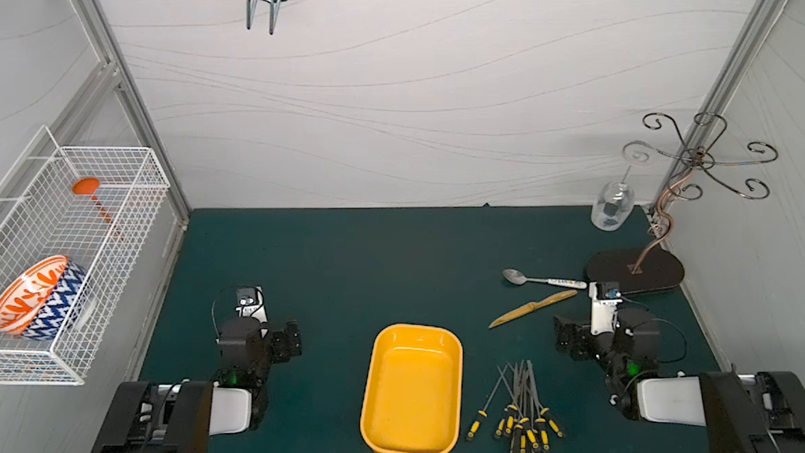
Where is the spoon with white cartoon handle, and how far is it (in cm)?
(509, 275), 109.5 cm
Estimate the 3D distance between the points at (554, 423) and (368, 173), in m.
0.700
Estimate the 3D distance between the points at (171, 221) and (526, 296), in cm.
86.7
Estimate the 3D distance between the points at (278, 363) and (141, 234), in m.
0.311
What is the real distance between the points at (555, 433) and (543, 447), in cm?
3.9
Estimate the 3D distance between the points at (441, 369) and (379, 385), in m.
0.122
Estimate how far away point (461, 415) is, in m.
0.840
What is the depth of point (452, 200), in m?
1.244
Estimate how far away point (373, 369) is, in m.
0.893
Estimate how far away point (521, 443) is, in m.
0.856
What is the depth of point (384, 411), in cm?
91.5
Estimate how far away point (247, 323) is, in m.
0.769
